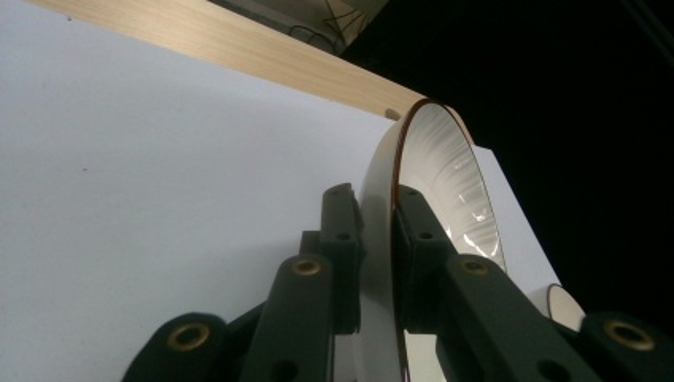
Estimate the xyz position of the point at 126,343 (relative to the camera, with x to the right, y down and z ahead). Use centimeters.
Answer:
(-8.6, 6.3, 14.0)

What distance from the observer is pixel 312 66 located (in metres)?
0.381

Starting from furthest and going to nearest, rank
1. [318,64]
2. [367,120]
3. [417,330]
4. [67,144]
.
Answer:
[318,64], [367,120], [67,144], [417,330]

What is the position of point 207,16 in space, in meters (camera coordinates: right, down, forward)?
(-0.113, -0.153, 0.302)

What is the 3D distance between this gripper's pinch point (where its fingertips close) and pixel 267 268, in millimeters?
108

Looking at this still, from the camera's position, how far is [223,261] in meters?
0.184

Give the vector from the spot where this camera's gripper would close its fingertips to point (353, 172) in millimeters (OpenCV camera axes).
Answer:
(5, -22, 184)

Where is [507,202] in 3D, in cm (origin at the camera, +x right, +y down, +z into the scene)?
(27.2, 2.0, 54.2)

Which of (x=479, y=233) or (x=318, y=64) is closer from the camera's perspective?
(x=479, y=233)

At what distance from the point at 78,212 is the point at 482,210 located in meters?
0.215

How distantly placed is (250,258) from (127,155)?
8.4cm

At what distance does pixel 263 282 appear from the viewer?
194 mm

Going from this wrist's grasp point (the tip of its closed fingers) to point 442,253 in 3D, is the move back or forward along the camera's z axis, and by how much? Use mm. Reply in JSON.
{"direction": "back", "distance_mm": 37}

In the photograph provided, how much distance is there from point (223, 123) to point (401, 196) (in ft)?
0.539

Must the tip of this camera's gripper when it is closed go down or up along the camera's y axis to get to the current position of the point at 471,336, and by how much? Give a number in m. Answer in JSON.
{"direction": "down", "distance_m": 0.017}

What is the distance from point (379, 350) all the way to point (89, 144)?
16.6cm

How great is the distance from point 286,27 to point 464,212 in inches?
66.35

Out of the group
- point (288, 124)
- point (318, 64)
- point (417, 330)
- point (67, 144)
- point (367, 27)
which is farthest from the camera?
point (367, 27)

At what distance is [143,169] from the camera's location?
178mm

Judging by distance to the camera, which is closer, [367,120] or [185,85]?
[185,85]

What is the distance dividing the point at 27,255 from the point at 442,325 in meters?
0.153

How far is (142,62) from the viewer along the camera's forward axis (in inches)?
8.15

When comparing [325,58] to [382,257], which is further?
[325,58]

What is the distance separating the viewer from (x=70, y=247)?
141 mm

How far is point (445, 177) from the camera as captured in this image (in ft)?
0.653

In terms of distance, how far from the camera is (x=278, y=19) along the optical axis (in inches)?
64.96

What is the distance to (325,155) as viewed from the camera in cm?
28.1
